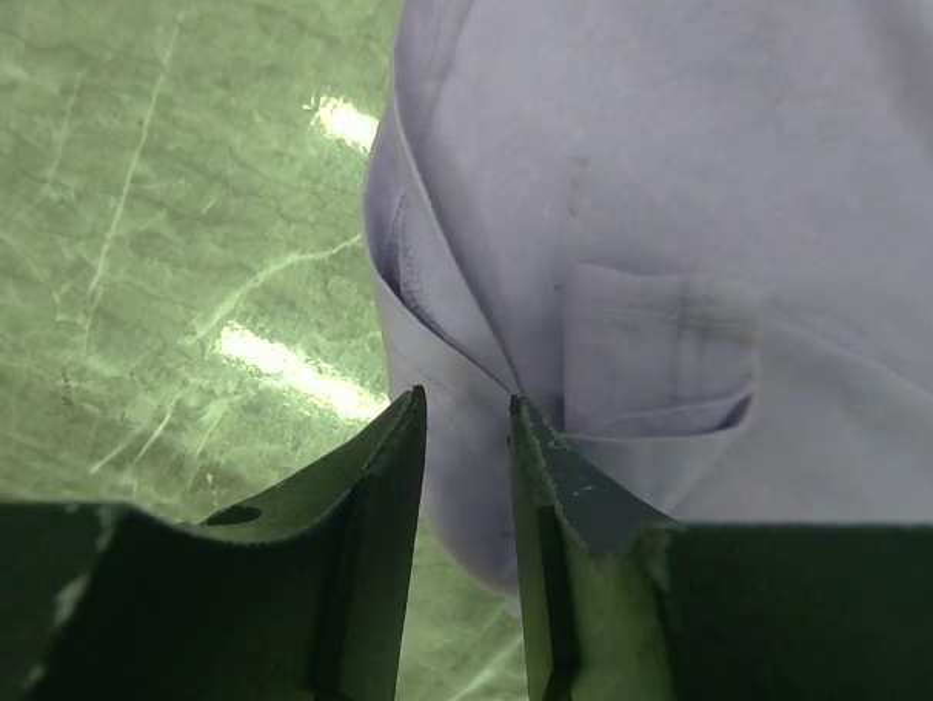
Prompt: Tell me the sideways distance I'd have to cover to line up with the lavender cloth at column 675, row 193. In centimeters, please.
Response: 6.0 cm right

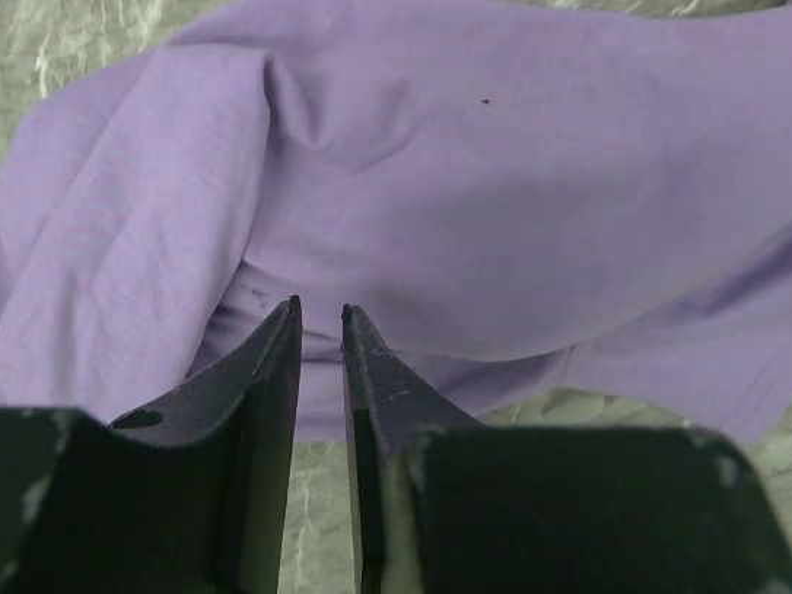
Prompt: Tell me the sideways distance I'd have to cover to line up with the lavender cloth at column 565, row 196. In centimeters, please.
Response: 8.3 cm right

